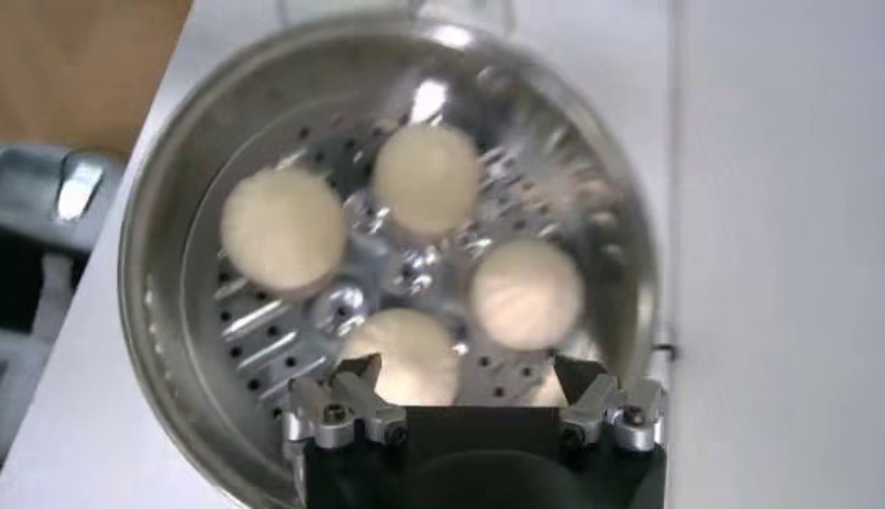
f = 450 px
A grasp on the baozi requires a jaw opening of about 0.075 m.
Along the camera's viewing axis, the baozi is 0.273 m out.
